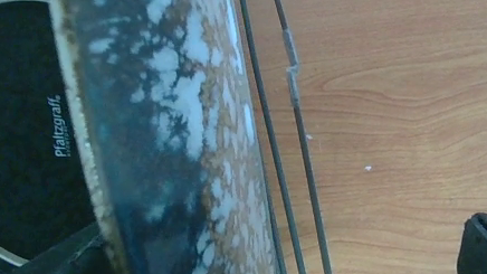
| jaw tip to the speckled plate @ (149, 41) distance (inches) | 2.2 |
